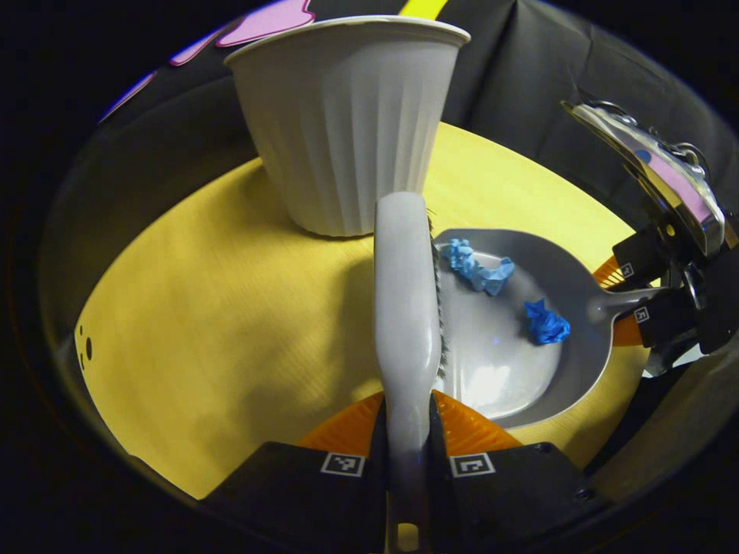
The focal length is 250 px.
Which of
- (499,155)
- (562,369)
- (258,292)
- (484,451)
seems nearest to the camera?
(484,451)

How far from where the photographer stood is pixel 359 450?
7.2 centimetres

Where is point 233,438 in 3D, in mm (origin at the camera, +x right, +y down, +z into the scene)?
(-156, 189, 177)

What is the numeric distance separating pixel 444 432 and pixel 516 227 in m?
0.320

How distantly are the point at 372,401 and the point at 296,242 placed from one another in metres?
0.235

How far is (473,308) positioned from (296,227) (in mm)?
241

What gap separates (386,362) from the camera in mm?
104

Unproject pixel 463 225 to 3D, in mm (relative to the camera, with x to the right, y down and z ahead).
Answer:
(120, -77, 299)

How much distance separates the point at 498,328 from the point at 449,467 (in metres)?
0.183

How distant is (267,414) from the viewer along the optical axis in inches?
7.50

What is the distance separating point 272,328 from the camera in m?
0.238

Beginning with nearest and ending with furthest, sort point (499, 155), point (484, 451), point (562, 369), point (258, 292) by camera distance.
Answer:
1. point (484, 451)
2. point (562, 369)
3. point (258, 292)
4. point (499, 155)

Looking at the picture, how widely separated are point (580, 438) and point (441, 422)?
0.231 metres

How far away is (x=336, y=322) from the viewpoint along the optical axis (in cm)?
23.9

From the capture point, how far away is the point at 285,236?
0.302 meters

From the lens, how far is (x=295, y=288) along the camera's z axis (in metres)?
0.261

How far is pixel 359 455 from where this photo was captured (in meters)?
0.069

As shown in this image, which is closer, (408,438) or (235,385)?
(408,438)

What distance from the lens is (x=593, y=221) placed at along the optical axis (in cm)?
30.8

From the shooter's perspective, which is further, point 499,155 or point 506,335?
point 499,155

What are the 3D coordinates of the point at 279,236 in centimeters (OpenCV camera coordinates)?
(-11.8, -5.9, 30.2)

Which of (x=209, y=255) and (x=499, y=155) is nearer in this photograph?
(x=209, y=255)

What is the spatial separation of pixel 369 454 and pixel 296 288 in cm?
21.5
